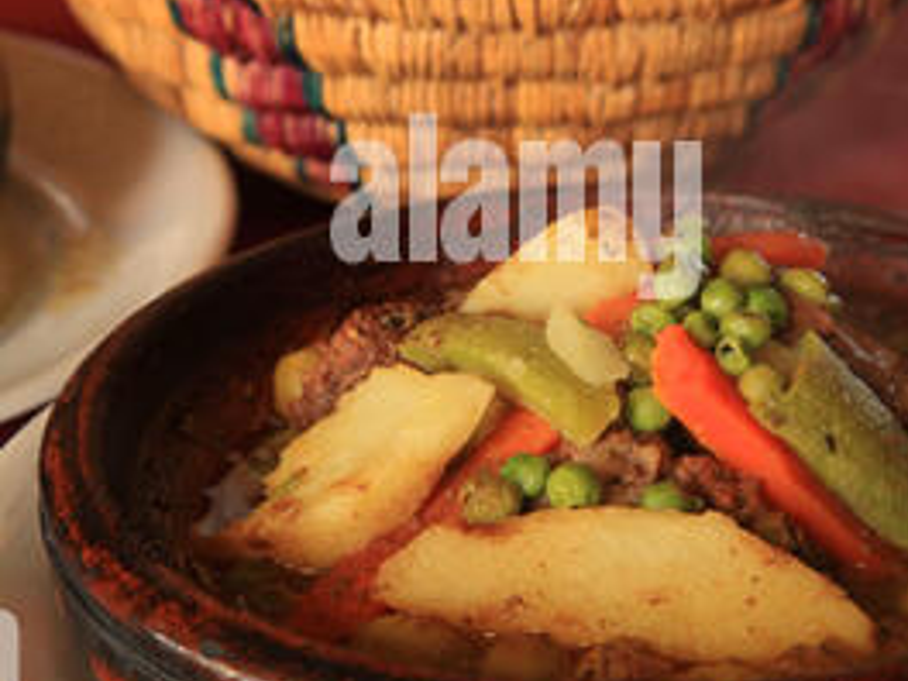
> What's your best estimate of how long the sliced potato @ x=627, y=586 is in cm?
8.8 cm
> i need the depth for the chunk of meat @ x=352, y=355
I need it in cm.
67.3 cm
